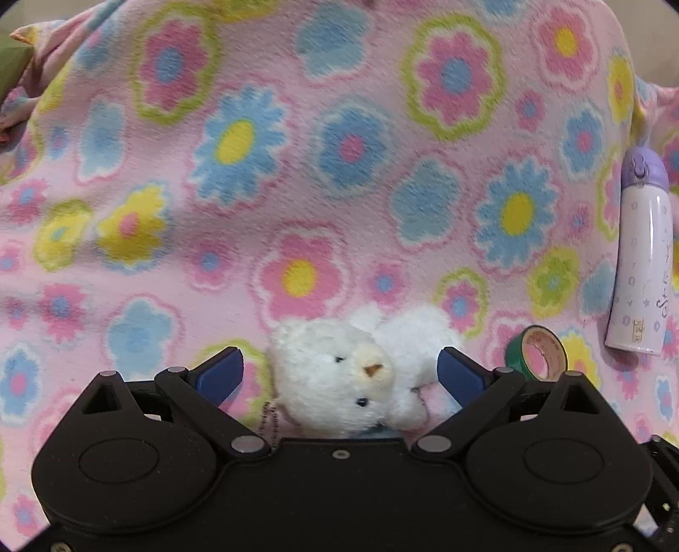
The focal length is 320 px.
Query: Camera distance of pixel [585, 235]? Roughly is fine.
Result: 0.19 m.
Query: For this image, determine the depth of pixel [124, 311]. Roughly is fine.
Result: 0.16 m from the camera.
Query: Tell me the distance between pixel [200, 235] and pixel [192, 26]. Roughly is fine.
Result: Best guess: 0.13 m.
